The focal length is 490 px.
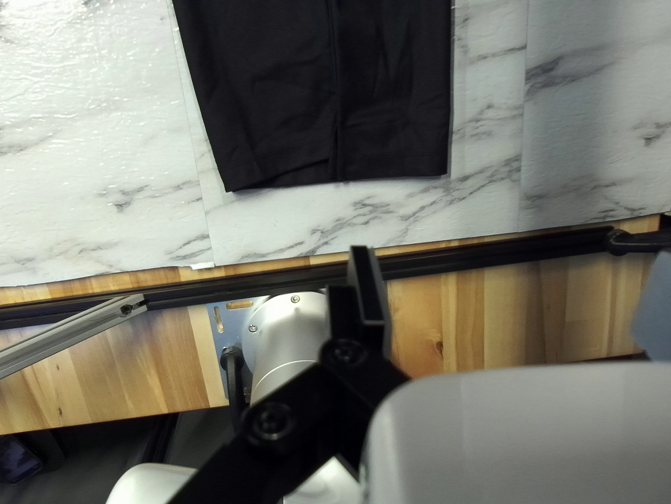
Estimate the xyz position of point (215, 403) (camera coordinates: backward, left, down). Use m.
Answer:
(-0.553, 0.138, 0.173)

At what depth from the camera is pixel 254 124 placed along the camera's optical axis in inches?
17.29

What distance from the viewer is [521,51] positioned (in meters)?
0.447

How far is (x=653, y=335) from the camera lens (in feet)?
0.486

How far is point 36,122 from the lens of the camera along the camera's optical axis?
426 mm

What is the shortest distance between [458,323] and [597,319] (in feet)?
0.508

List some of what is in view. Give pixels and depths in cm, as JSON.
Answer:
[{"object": "silver strut", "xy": [9, 360], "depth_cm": 39.3}]

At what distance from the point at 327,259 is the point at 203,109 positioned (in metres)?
0.186

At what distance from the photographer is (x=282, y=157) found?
1.475 feet

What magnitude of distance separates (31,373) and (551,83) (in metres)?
0.604

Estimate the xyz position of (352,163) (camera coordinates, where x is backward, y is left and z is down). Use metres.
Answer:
(-0.457, -0.016, -0.082)

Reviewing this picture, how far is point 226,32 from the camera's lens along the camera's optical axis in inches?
16.34

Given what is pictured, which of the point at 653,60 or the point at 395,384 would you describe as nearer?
the point at 395,384

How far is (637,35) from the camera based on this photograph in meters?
0.452

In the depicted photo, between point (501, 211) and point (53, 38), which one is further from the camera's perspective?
point (501, 211)

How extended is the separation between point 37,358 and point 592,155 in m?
0.542

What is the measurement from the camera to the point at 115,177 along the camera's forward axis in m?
0.449

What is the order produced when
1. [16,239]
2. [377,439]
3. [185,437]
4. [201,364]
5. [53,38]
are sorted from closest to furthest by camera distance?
[377,439] → [53,38] → [16,239] → [201,364] → [185,437]
